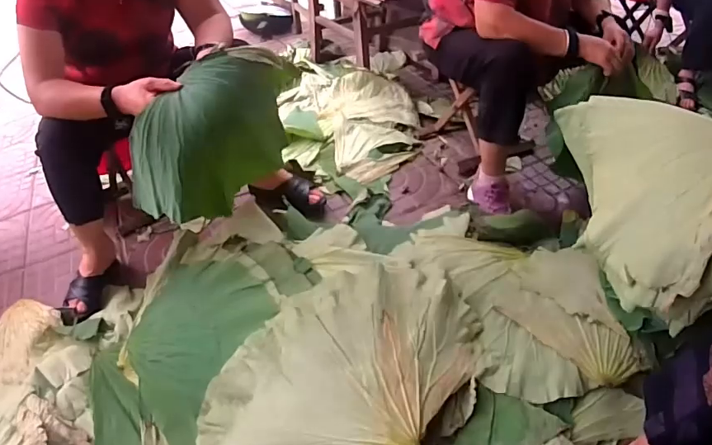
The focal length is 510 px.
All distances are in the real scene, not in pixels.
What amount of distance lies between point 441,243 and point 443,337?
216 millimetres

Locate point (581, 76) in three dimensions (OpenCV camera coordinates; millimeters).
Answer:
(508, -308, 1008)

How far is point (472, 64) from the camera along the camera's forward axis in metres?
1.123

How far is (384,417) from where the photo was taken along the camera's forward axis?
2.501ft

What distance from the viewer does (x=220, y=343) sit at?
2.900 feet

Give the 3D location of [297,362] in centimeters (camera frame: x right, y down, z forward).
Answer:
(-9.4, 23.8, 83.3)

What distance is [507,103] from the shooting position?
102.5 centimetres

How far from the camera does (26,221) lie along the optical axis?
4.426 feet

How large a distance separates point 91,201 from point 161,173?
339mm

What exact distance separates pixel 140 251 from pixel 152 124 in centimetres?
57.6

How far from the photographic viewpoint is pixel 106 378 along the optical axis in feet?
2.875

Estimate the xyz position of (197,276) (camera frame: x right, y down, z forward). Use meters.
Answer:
(-0.331, 0.115, 1.027)

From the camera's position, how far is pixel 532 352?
0.864m

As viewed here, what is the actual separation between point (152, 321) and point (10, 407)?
36.1 centimetres

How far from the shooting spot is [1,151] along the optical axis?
1.744 meters

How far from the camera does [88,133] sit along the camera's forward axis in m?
0.870
